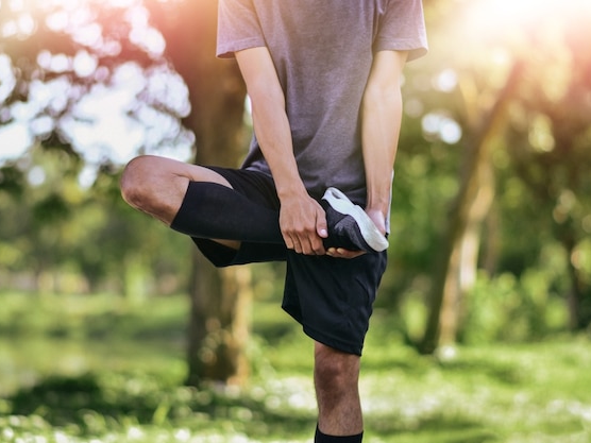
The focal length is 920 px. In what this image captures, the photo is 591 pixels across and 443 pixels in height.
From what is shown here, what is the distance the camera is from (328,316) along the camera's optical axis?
320cm

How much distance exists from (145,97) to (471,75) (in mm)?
9054

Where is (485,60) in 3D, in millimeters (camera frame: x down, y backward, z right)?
(-2845, -16237, 3341)

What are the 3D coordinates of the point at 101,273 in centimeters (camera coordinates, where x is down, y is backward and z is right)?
(279, -4962, -1038)

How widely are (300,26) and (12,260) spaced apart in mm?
52345

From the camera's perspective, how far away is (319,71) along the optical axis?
3278 mm

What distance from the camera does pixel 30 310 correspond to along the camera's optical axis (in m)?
42.9

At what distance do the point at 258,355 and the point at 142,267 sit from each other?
3317 centimetres

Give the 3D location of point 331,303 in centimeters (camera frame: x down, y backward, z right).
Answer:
(29, -322, 12)

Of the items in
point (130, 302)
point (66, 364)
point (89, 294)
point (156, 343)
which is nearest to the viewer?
point (66, 364)

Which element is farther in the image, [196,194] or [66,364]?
[66,364]

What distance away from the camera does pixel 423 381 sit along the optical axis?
13.1 m

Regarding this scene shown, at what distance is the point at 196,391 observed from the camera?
33.1 feet

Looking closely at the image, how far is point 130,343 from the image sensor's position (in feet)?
110

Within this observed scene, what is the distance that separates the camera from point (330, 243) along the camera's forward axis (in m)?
3.03

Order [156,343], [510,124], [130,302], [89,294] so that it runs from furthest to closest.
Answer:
1. [89,294]
2. [130,302]
3. [156,343]
4. [510,124]

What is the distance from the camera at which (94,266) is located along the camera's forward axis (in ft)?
161

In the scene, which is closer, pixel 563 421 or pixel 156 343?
pixel 563 421

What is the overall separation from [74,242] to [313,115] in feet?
137

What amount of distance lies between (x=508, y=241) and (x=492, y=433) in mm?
27119

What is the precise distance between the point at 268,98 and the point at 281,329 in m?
29.4

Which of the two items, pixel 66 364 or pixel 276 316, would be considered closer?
pixel 66 364

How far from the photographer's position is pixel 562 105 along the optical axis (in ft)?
63.6
